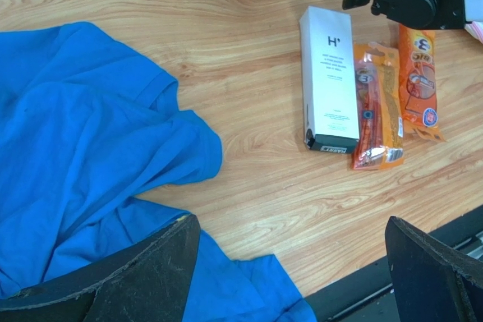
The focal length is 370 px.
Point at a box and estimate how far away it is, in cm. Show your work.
Location: (325, 25)
Endpoints: (303, 81), (354, 78)
Size in the image = √((354 - 303)² + (81 - 78)²) = 51 px
Physical size ≈ 6.0 cm
Distance = focal length × physical size / size in the image = 370 × 6.0 / 51 = 43.5 cm
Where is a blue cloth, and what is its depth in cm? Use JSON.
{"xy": [63, 133], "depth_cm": 31.1}
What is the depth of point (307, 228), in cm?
40.6
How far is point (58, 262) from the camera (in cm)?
28.3
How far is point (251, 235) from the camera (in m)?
0.38
